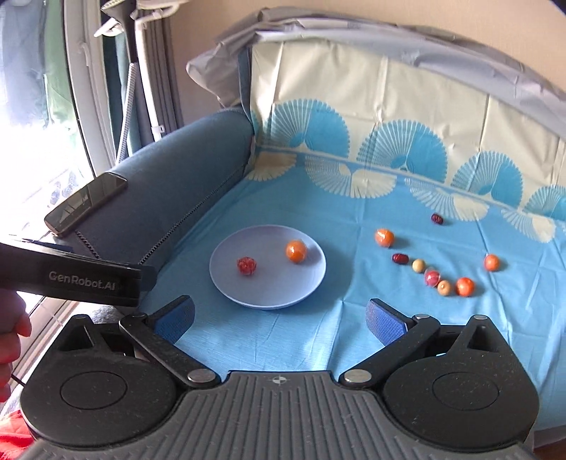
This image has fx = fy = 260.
Find the distance between point 472,119 and the camera. In centimeters, please. A rough figure will do.
About 55 cm.

Looking at this photo, is point 475,334 or point 266,331 farther from where the picture was taken?
Point 266,331 is more distant.

closest to cam between point 435,330 and point 492,112?
Point 435,330, it seems.

What's the range from the camera to point 474,78, in centimeters? A rough figure will do.
Depth: 48 cm.

Depth of point 180,241 from the viewer, in centimeters? A rough figure will do.
I'd say 51 cm.

Could you work out the distance between point 475,334 and point 474,78, in centimeters? A rough figure will do.
Straight line: 78 cm.

